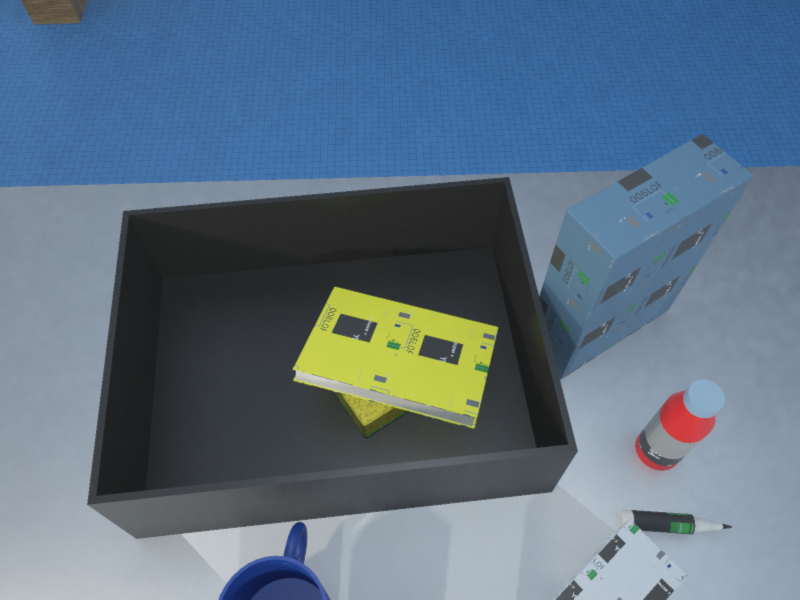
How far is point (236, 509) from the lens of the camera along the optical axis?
24.17 inches

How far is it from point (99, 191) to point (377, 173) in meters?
0.949

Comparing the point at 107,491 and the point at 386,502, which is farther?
the point at 386,502

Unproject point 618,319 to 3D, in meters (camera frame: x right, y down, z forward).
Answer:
(0.217, 0.019, 0.693)

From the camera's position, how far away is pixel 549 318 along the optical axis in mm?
696

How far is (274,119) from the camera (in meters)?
1.856

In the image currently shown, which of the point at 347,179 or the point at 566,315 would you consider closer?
the point at 566,315

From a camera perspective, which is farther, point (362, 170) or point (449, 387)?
point (362, 170)

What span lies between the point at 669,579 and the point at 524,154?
4.447 ft

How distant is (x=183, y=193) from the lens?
2.887ft

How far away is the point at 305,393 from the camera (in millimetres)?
734

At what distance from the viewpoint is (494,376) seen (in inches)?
29.24

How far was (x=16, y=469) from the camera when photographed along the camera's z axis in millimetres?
696

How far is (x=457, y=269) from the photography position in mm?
814

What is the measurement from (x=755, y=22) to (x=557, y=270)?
185.3 cm

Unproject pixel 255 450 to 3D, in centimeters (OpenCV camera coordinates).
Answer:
(-14.5, 15.1, 70.2)

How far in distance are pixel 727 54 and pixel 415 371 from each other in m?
1.773
